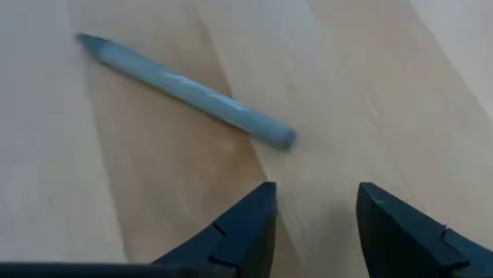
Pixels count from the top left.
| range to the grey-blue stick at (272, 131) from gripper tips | 2.8 centimeters |
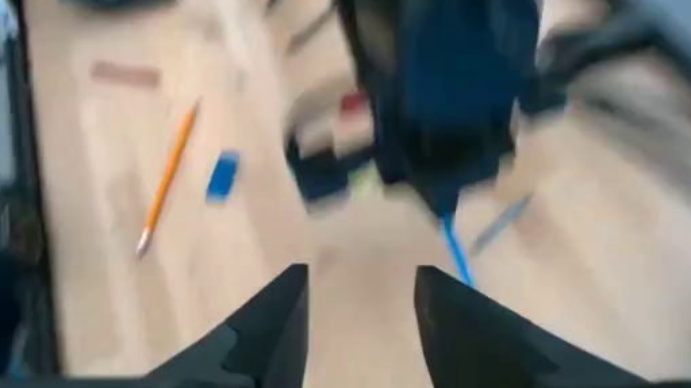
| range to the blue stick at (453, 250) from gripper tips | 33.0 centimeters |
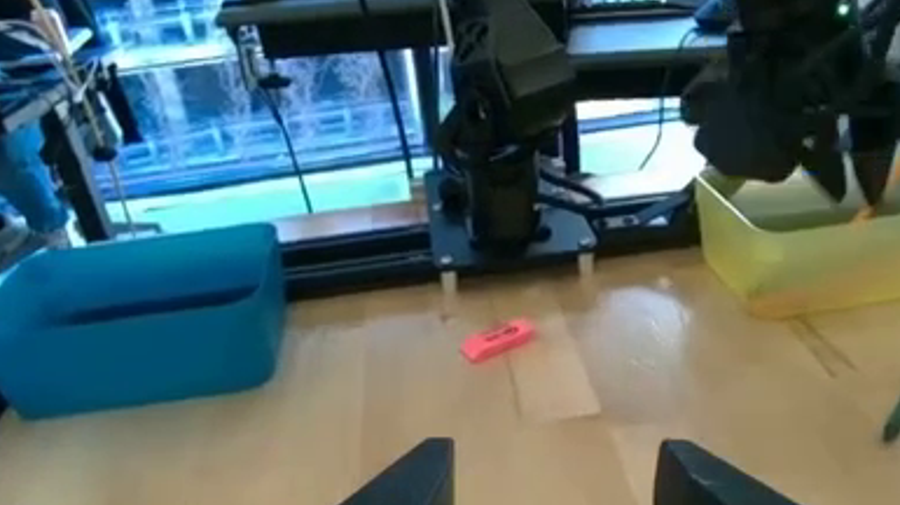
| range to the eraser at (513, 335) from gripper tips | 40.3 centimeters |
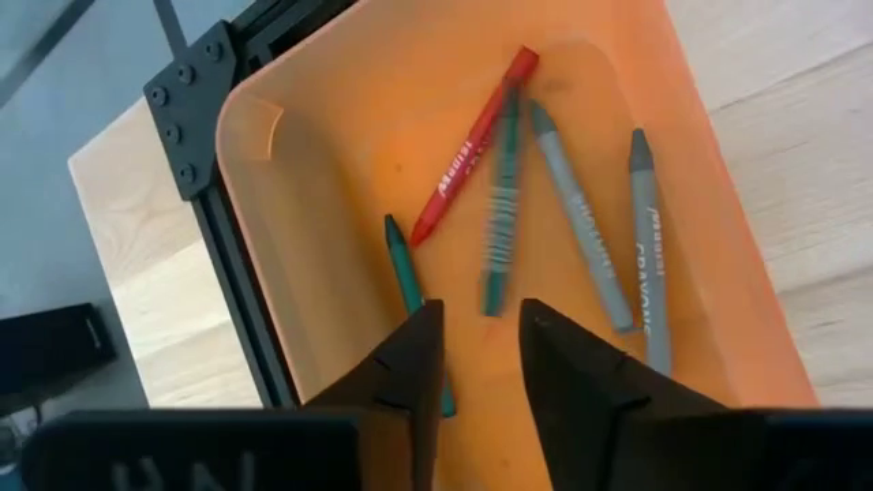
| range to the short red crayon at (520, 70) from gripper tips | 10.2 centimeters |
